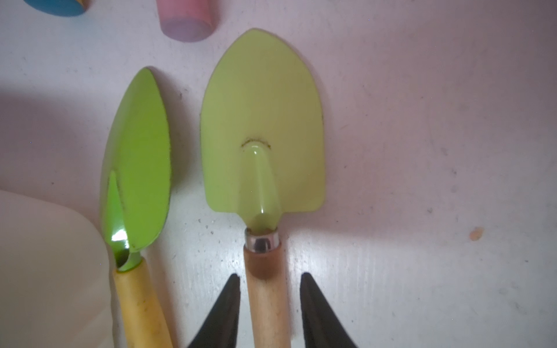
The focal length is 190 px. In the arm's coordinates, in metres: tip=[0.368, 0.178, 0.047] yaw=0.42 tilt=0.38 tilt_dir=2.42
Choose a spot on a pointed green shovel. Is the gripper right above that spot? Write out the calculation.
Pointed green shovel: at (262, 117)
Where the gripper would land: (273, 271)
Error right in the image ≈ -0.008 m
Error up in the image ≈ 0.077 m
Image right, in the arm's axes = (cos(yaw), sin(yaw)) = (cos(0.42), sin(0.42)) = (0.913, 0.408)
Image up, in the arm's axes = (-sin(yaw), cos(yaw)) = (-0.408, 0.913)
Move = error right · image right + error up · image up = -0.008 · (0.913, 0.408) + 0.077 · (-0.408, 0.913) = (-0.039, 0.067) m
Target = tip + move = (0.368, 0.178) + (-0.039, 0.067) = (0.329, 0.245) m
Length of the move = √((-0.039)² + 0.067²) = 0.078 m
Lined up (within 0.02 m)? 0.078 ≥ 0.02, so no
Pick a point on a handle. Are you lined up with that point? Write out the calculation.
Handle: at (146, 328)
Where the gripper would land: (273, 271)
Error right in the image ≈ -0.080 m
Error up in the image ≈ -0.045 m
Image right, in the arm's axes = (cos(yaw), sin(yaw)) = (cos(0.42), sin(0.42)) = (0.913, 0.408)
Image up, in the arm's axes = (-sin(yaw), cos(yaw)) = (-0.408, 0.913)
Move = error right · image right + error up · image up = -0.080 · (0.913, 0.408) + (-0.045) · (-0.408, 0.913) = (-0.055, -0.074) m
Target = tip + move = (0.368, 0.178) + (-0.055, -0.074) = (0.313, 0.104) m
Length of the move = √((-0.055)² + (-0.074)²) = 0.092 m
Lined up (within 0.02 m)? 0.092 ≥ 0.02, so no
